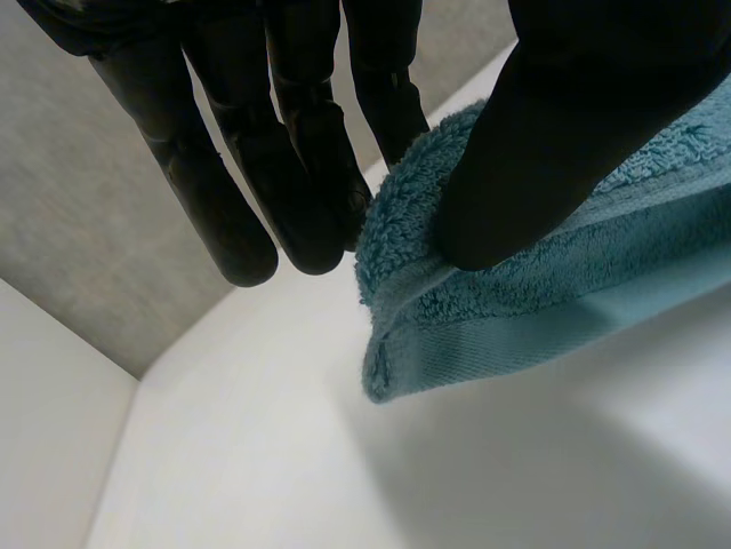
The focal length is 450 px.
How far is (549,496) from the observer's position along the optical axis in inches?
6.35

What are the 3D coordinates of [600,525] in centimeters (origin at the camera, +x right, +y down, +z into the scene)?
(7.6, 8.1, 14.5)

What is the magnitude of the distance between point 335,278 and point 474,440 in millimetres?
288

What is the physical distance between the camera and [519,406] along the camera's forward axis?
19.9 centimetres

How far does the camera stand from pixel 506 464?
18.2cm

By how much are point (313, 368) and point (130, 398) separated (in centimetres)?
36.3

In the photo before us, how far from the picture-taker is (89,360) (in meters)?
0.576

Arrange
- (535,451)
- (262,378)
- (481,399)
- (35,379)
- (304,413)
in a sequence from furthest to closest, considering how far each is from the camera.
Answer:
(35,379), (262,378), (304,413), (481,399), (535,451)

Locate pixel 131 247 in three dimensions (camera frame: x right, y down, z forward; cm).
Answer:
(-31.6, -4.1, 60.1)

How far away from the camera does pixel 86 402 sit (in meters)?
0.513

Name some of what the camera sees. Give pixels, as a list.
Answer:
- towel [537,310]

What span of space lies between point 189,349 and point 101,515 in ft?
0.717

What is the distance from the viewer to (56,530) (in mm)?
370

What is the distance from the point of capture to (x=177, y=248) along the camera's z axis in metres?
0.618

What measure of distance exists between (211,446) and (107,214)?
0.375 meters

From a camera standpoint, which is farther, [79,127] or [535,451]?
[79,127]

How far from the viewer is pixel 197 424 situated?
1.355 ft
